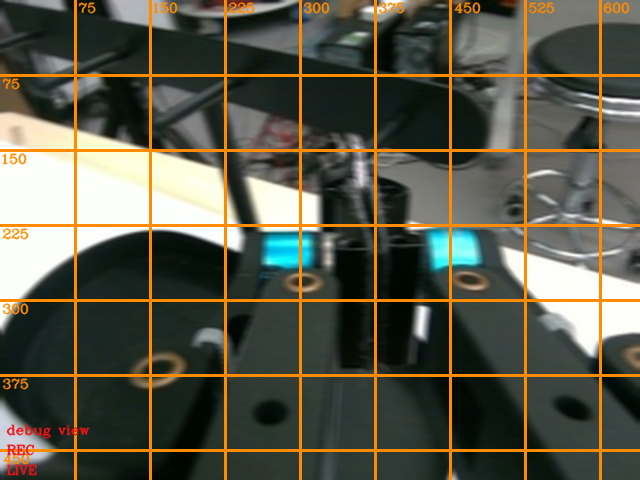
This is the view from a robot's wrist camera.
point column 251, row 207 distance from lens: 23 cm
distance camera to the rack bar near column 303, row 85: 15 cm
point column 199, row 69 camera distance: 17 cm
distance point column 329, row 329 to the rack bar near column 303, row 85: 11 cm
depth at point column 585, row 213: 111 cm
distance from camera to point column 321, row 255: 9 cm
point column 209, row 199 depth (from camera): 42 cm
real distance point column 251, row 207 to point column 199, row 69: 8 cm
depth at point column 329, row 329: 6 cm
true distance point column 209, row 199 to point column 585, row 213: 106 cm
